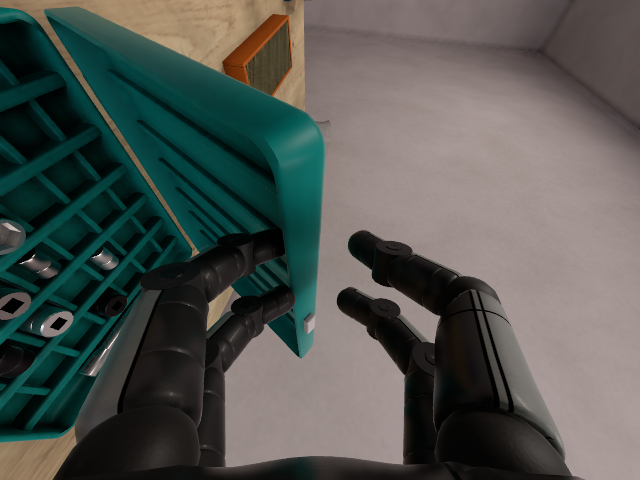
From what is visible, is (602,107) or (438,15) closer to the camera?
(602,107)

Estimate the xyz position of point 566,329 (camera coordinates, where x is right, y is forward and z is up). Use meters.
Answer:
(0.676, 0.636, -0.245)

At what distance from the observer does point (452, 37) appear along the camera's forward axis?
2538 mm

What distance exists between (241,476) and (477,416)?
3.8 cm

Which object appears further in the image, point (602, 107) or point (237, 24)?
point (602, 107)

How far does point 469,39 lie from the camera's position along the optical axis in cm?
252.0

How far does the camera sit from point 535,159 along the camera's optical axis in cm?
116.6

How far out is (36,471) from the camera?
10.17 inches

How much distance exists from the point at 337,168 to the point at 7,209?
976 mm

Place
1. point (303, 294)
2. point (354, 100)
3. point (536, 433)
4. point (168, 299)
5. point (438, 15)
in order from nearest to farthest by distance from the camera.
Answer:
point (536, 433) < point (168, 299) < point (303, 294) < point (354, 100) < point (438, 15)

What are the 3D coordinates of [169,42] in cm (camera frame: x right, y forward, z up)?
(-20.2, 31.1, 26.5)

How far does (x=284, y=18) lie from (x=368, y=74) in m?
1.587

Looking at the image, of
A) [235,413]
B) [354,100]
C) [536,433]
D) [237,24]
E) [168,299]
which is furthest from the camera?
[354,100]

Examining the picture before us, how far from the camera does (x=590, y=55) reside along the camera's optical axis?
6.118ft

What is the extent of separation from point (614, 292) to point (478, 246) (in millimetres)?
393

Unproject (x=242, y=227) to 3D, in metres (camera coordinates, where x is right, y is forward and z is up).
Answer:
(-0.070, 0.208, 0.011)

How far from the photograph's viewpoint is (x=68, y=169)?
222 mm

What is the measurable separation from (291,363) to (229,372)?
144mm

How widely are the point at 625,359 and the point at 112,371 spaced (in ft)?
3.373

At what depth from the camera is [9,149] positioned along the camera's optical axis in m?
0.174

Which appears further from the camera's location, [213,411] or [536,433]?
[213,411]

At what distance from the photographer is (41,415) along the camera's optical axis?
22.7 centimetres

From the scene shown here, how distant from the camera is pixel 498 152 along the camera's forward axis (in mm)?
1193
